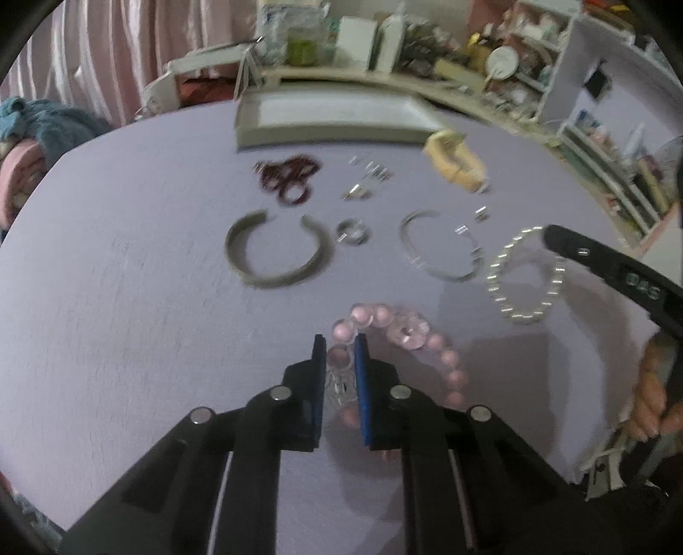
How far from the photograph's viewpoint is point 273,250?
6.93 inches

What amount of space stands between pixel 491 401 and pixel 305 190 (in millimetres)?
215

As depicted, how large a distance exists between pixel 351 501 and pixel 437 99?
0.882 meters

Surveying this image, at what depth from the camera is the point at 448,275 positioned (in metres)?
0.182

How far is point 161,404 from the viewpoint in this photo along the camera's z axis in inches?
4.28

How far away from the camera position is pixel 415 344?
0.474 ft

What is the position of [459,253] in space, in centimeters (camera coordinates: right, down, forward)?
(9.6, -2.1, 19.7)

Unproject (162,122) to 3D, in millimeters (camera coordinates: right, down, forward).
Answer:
(-297, -262, 304)

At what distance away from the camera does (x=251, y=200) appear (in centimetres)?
20.3

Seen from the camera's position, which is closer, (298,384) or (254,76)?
(298,384)

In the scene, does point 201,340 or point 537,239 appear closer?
point 201,340

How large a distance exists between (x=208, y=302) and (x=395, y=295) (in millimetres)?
119

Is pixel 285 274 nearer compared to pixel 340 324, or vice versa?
pixel 340 324

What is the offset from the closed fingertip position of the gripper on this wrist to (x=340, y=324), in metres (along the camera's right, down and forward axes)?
(0.000, -0.010, 0.011)

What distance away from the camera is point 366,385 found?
0.259ft

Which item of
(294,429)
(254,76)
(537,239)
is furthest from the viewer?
(254,76)

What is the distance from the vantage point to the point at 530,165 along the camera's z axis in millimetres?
369

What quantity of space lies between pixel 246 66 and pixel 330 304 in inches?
27.03

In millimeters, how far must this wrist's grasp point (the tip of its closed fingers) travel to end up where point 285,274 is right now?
61

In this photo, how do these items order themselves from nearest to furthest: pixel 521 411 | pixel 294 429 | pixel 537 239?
1. pixel 294 429
2. pixel 521 411
3. pixel 537 239

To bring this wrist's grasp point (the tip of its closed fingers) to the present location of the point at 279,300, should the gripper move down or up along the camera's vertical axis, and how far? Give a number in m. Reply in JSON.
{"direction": "up", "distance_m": 0.022}

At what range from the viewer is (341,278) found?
0.169 m

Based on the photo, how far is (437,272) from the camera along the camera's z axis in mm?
182

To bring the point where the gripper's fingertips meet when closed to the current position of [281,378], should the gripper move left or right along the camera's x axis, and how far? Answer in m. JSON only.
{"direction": "left", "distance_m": 0.031}

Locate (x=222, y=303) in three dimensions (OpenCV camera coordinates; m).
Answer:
(-0.072, 0.015, 0.149)

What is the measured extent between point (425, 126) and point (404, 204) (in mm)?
237

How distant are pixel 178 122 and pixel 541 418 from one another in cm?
55.2
